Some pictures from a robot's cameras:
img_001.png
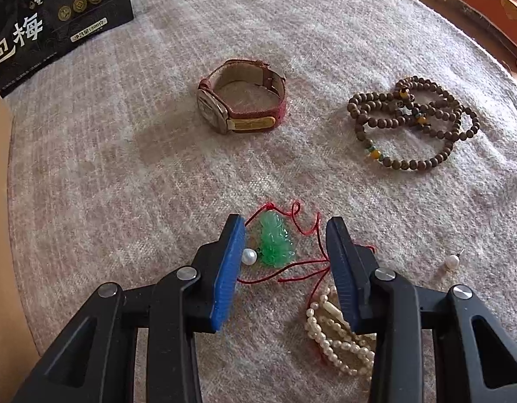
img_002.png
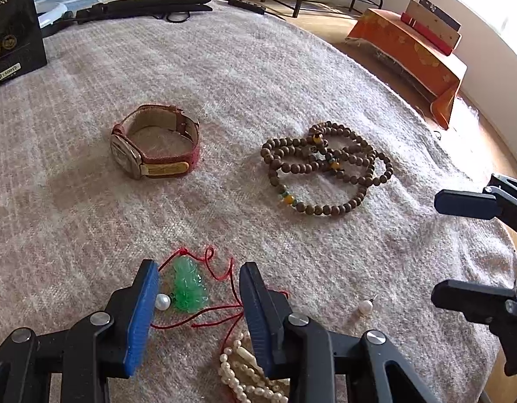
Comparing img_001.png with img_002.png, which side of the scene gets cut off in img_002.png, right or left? Left
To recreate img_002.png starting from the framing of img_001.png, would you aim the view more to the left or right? Right
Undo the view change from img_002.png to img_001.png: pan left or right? Right
